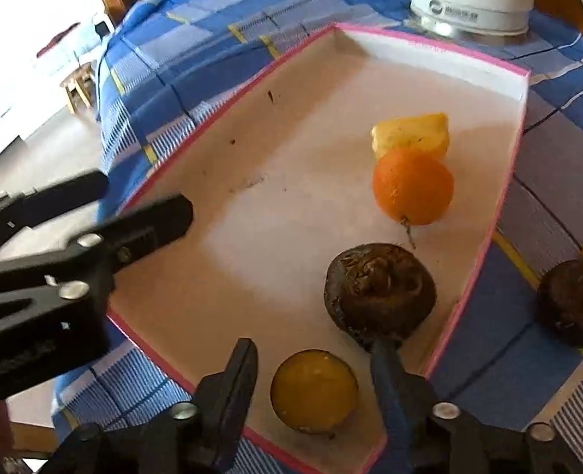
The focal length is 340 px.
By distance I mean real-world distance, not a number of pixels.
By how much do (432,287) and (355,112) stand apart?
0.149m

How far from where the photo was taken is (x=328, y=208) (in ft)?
0.612

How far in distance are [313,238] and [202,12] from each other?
0.545m

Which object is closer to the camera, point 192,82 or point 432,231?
point 432,231

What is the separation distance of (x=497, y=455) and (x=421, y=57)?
28.4 centimetres

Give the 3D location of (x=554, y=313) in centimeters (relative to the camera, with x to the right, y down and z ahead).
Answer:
(12.0, 3.4, 11.6)

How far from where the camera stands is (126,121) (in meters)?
0.270

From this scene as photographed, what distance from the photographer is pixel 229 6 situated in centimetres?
47.0

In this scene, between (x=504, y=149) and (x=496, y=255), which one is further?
(x=504, y=149)

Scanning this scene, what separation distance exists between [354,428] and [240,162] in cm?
17.6

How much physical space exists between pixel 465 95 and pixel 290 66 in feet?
0.470

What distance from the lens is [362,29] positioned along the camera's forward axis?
10.20 inches

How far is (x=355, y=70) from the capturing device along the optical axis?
0.858 feet

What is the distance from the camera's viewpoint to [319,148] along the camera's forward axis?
0.705ft

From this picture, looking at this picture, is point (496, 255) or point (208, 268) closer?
point (496, 255)

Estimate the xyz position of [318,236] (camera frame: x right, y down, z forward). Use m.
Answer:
(0.014, 0.000, 0.178)

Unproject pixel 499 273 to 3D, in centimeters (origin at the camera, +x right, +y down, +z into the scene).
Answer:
(10.7, 1.7, 14.8)

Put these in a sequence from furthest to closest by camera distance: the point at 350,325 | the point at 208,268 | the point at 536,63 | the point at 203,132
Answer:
the point at 536,63, the point at 203,132, the point at 208,268, the point at 350,325

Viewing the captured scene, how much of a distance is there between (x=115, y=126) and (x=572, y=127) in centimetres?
42.7

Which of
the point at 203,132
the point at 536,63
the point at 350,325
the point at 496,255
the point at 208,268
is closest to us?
the point at 350,325

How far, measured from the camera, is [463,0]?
0.793 ft

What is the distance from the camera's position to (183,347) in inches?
6.33

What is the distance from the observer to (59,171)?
132.3 cm
